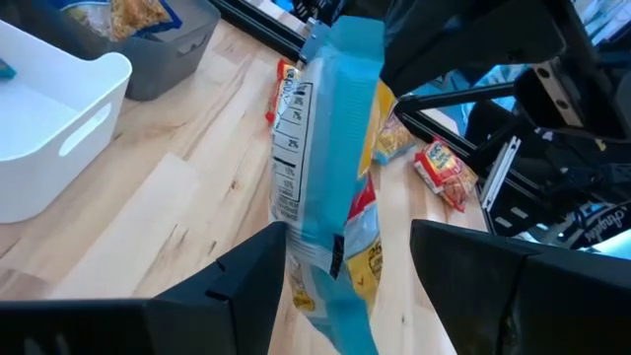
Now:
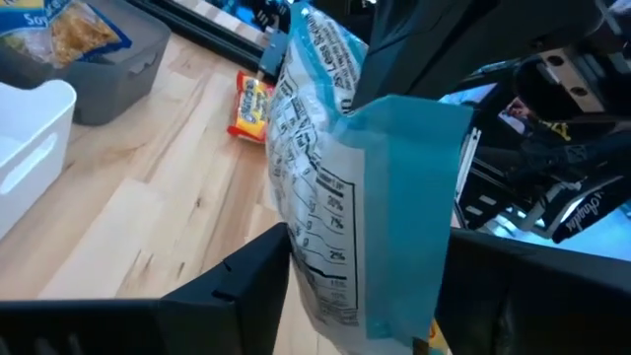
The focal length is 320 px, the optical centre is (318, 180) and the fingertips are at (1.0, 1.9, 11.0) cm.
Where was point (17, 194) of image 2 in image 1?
[72, 157]
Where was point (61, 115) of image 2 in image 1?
[116, 87]
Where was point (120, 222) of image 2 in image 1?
[160, 195]
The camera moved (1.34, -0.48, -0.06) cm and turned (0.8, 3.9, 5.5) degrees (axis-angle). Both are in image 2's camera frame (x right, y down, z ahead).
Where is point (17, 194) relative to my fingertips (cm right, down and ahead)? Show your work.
In image 1: (72, 157)
Lens distortion: small
With the camera's turn undone = (72, 157) rotated by (-0.8, -3.9, -5.5) degrees = (35, 186)
Shift in x = 35 − 17 = 18 px
Pixels from centre = 35 − 318 = -283 px
Depth = (focal length × move right − pixels from centre × move ahead) ÷ shift = (320 × 1.34 − (-283) × (-0.06)) ÷ 18 = (428.8 − 16.98) ÷ 18 = 411.82 ÷ 18 = 22.9 cm
Right of the camera ≈ -21.8 cm
Down from the camera ≈ 1.0 cm
From the fingertips = (right, down, depth) − fingertips = (-21.8, 1.0, 22.9) − (1.0, 1.9, 11.0) = (-22.8, -0.9, 11.9) cm
Between the fingers? no
